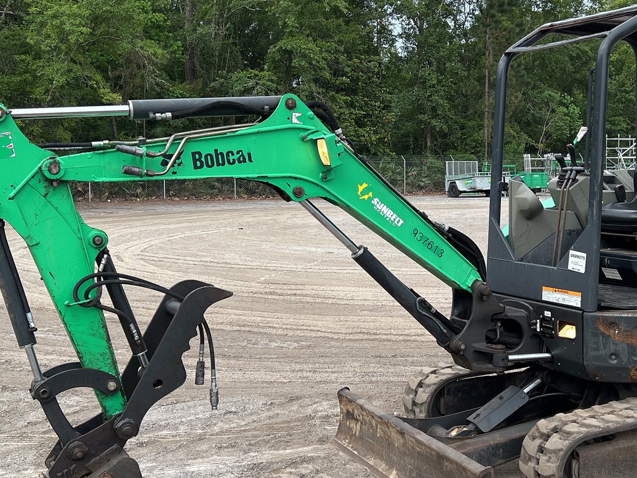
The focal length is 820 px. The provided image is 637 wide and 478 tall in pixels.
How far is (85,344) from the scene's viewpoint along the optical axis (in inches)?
172

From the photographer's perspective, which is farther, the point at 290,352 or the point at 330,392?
the point at 290,352

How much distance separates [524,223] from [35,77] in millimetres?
27690

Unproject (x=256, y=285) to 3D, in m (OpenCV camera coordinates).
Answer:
(-0.93, 0.70, 12.82)

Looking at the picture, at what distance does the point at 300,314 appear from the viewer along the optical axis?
10.7 m

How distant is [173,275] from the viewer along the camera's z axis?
1408 cm

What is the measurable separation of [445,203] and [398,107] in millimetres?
16681

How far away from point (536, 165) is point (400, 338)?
15.5 metres

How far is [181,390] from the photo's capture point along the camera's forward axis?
758 cm

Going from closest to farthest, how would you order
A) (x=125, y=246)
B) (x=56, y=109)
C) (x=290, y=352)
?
(x=56, y=109) → (x=290, y=352) → (x=125, y=246)

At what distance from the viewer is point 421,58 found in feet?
161

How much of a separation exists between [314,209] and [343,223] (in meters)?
15.6

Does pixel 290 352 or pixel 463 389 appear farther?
pixel 290 352

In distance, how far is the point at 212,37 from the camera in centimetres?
4096

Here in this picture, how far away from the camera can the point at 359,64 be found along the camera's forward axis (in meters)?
41.5

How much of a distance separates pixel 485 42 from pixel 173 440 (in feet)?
149

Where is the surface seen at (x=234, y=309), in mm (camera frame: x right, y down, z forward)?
(-1084, 929, 11050)

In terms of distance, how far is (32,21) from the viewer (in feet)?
95.1

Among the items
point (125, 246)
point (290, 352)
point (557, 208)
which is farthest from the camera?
point (125, 246)

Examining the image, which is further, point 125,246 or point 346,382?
point 125,246

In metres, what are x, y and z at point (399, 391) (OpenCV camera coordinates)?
(0.72, 1.34, 7.21)

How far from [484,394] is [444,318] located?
1031 millimetres

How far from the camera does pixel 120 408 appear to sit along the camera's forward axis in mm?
4499
